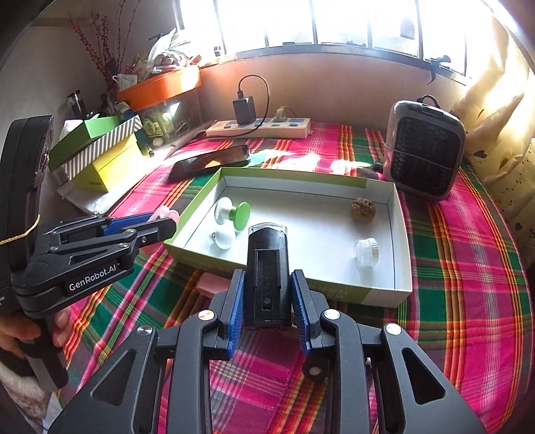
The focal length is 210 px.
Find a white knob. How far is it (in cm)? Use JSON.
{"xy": [223, 238], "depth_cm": 21.1}
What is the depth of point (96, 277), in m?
0.080
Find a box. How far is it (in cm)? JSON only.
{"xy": [294, 179], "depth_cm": 26.3}
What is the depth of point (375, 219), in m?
0.224
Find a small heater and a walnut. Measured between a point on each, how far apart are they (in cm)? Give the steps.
Small heater: at (423, 150), depth ≈ 19.6 cm
Walnut: at (362, 209), depth ≈ 21.2 cm
Gap in the image plane ≈ 12.4 cm
Depth gap = 21.2 − 19.6 = 1.6 cm
Distance = √(gap in the image plane² + depth gap²) = √(12.4² + 1.6²) = 12.5 cm
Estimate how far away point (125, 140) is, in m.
0.398
